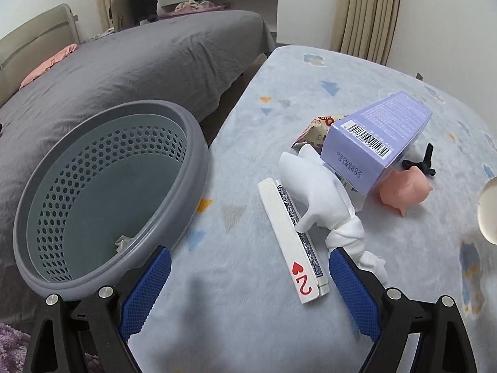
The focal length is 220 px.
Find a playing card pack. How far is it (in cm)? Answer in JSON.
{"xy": [296, 239], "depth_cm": 12.8}
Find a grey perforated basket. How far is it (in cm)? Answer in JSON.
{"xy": [195, 152], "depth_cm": 17.4}
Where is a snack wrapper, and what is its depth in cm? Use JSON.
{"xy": [315, 127], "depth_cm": 17.3}
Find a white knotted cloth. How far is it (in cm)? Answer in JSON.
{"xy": [324, 194], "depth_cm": 12.3}
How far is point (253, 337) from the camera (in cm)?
10.9
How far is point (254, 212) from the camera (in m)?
0.165
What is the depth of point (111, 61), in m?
0.415
